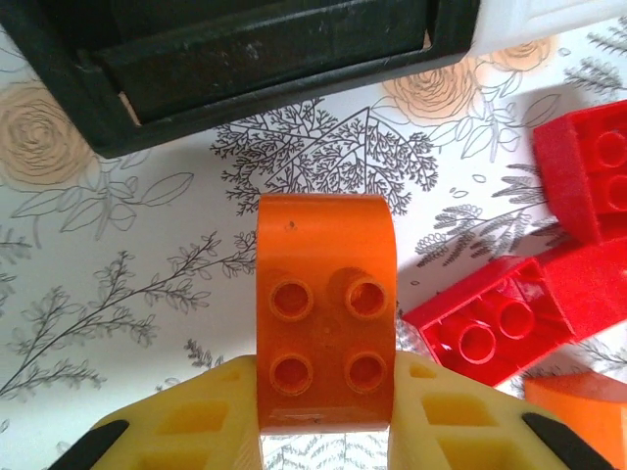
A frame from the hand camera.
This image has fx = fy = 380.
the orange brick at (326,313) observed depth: 8.0 centimeters.
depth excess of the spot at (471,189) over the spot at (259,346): 7.1 centimeters.
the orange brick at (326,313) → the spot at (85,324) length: 10.3 centimeters.
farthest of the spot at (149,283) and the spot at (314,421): The spot at (149,283).
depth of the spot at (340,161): 14.6 centimeters.
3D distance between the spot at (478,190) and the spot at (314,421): 11.1 centimeters.
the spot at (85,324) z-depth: 13.6 centimeters.
